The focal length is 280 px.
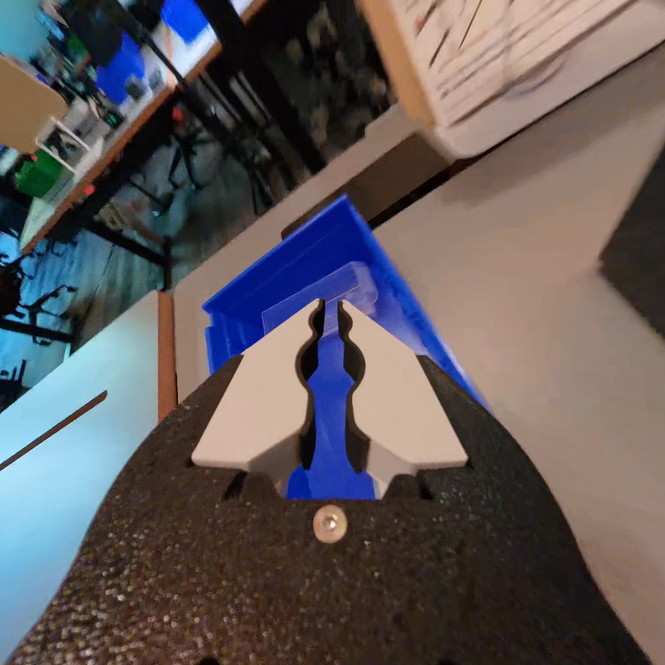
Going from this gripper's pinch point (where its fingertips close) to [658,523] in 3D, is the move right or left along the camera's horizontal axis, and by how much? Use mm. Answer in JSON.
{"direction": "right", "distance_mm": 217}

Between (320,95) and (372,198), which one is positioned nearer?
(372,198)

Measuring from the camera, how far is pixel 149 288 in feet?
7.132

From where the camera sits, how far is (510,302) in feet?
0.887

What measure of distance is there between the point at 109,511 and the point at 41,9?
545.7cm

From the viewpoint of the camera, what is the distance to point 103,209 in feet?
6.645

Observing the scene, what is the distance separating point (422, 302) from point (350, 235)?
11.0cm

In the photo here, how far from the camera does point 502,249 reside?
11.40 inches

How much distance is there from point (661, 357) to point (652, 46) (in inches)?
12.62

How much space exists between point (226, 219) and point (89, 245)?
2382 mm

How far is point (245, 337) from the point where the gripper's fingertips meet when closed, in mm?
239

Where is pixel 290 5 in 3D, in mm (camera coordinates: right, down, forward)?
(-169, -1325, 1132)

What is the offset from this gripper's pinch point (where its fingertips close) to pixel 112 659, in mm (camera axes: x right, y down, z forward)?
(-29, 57, -116)

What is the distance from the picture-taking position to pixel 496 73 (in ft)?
0.741

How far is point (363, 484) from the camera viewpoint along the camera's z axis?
0.281 m

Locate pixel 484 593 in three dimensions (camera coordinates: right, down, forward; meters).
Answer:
(0.023, 0.040, 0.042)

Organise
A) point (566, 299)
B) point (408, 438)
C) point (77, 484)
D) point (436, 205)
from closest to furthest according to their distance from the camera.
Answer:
1. point (408, 438)
2. point (566, 299)
3. point (436, 205)
4. point (77, 484)

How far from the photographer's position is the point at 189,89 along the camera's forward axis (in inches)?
42.38

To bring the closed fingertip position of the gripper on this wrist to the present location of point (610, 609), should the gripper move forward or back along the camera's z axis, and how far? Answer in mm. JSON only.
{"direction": "back", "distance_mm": 108}

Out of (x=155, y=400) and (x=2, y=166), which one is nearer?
(x=155, y=400)

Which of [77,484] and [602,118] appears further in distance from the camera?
[77,484]

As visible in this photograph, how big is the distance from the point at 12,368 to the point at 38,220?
2.853 metres

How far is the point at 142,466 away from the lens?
63 millimetres

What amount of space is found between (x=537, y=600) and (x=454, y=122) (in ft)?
1.050

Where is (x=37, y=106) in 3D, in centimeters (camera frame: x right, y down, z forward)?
(-117.7, -90.0, 111.3)

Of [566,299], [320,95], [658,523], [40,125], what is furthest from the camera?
[320,95]

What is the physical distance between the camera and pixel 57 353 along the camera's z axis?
266.7 centimetres
